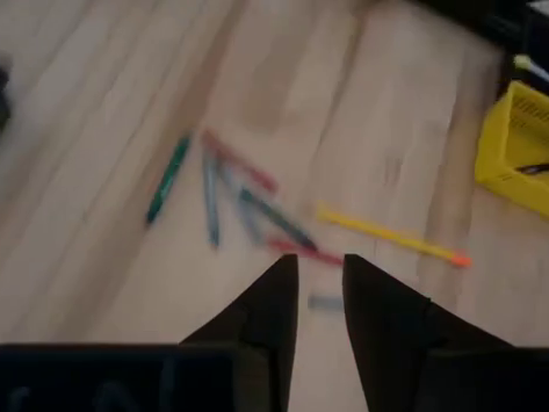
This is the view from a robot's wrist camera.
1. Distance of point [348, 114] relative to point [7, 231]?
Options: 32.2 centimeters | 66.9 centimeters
32.2 centimeters
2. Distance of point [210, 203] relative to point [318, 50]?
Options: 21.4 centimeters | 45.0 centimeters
21.4 centimeters
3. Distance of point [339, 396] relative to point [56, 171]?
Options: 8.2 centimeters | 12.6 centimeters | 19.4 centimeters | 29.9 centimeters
29.9 centimeters
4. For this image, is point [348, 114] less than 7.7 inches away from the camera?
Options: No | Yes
No
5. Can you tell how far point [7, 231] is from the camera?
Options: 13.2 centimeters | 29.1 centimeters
29.1 centimeters
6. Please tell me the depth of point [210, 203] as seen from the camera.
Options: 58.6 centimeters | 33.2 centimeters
33.2 centimeters
